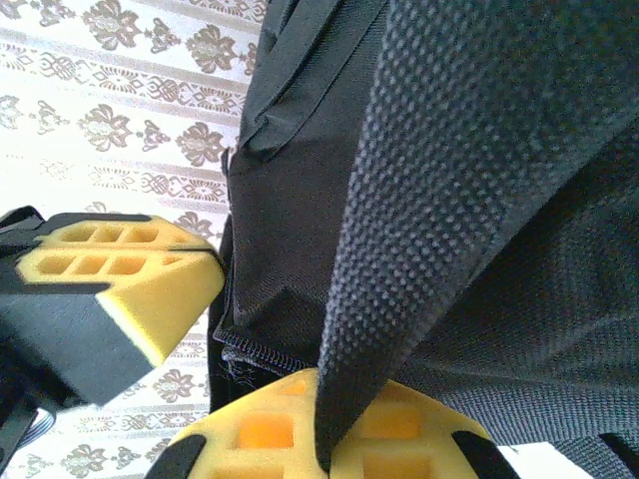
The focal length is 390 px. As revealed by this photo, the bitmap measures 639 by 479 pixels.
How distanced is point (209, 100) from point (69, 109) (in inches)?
7.56

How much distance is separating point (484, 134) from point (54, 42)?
2.131 ft

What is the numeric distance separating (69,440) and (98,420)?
0.04 meters

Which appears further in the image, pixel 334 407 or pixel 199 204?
pixel 199 204

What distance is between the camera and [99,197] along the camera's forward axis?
0.58 meters

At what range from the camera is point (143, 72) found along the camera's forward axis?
0.56 meters

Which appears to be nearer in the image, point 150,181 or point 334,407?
point 334,407

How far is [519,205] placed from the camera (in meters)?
0.06

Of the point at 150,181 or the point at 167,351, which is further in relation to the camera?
the point at 150,181

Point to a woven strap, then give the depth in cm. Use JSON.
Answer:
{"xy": [450, 200], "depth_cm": 6.2}

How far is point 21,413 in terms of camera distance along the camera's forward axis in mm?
140

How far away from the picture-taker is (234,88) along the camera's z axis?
0.60 meters

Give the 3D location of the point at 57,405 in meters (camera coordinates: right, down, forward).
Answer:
(-0.099, 0.062, 0.143)

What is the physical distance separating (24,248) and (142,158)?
49.4 centimetres

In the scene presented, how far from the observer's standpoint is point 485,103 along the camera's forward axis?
57 millimetres

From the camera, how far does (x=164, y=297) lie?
0.421 ft

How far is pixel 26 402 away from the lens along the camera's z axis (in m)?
0.14

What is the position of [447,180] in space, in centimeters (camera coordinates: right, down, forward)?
(2.0, -0.9, 6.1)
